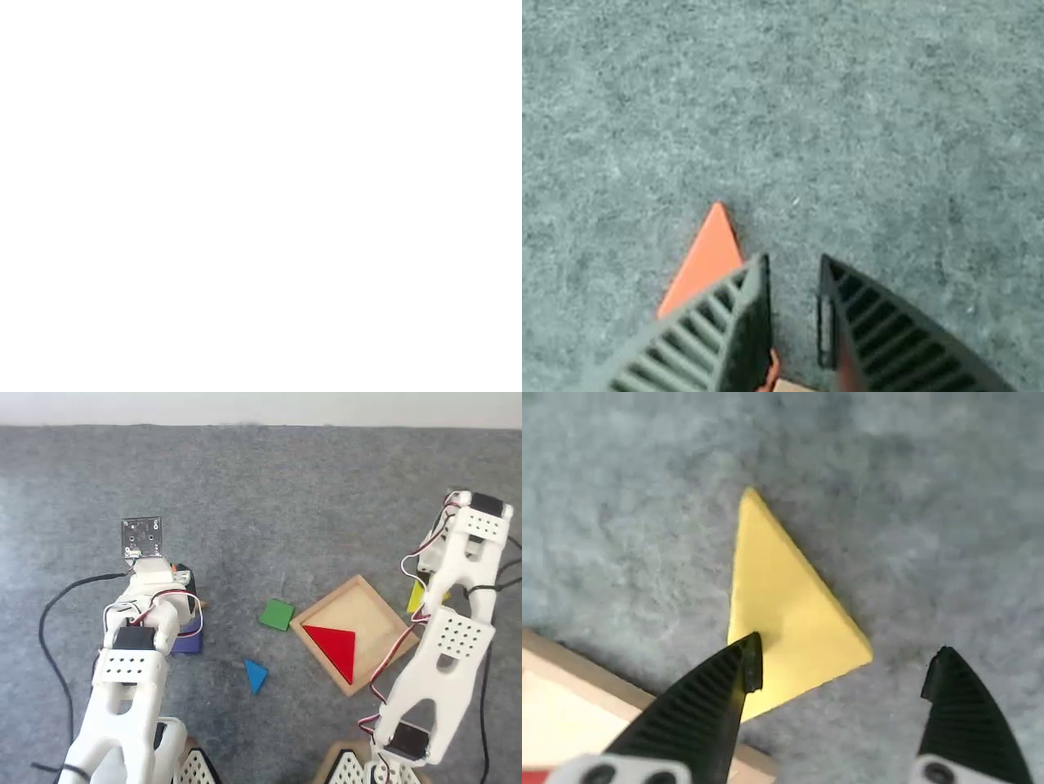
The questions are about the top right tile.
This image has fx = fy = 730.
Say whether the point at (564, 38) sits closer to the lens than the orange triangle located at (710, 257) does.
no

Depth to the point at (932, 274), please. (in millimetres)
Maybe 202 mm.

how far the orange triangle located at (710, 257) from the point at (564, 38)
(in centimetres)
Approximately 9 cm.

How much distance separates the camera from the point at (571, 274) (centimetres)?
20 cm or so.

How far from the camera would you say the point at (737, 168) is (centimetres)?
21 cm or so.

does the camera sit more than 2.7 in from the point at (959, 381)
yes

